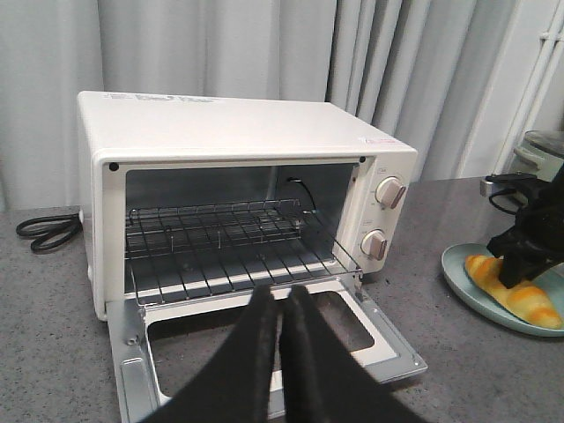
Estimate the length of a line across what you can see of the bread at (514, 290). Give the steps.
Real size: about 4.4 cm
Edges: (503, 306), (523, 279)
Size in pixels = sqrt((523 - 503)^2 + (306 - 279)^2) = 34 px
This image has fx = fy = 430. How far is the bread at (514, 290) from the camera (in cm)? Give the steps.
Distance from the camera = focal length * real size / size in pixels = 430 * 4.4 / 34 = 55.6 cm
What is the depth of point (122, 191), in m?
0.387
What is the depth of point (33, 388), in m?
0.386
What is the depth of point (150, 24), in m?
0.613
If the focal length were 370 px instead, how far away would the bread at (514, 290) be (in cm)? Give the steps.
Distance from the camera = focal length * real size / size in pixels = 370 * 4.4 / 34 = 47.9 cm
